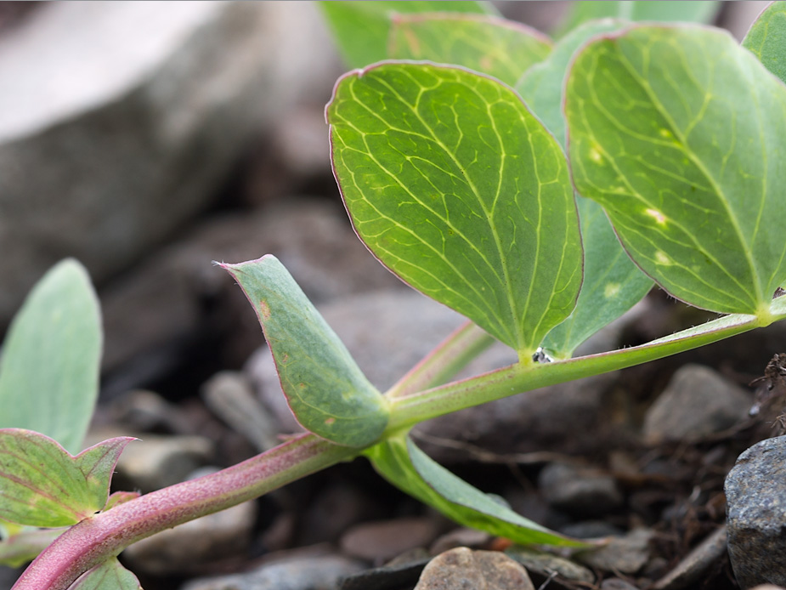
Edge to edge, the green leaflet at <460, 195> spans 0.022 meters.
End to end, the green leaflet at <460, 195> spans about 0.033 meters.
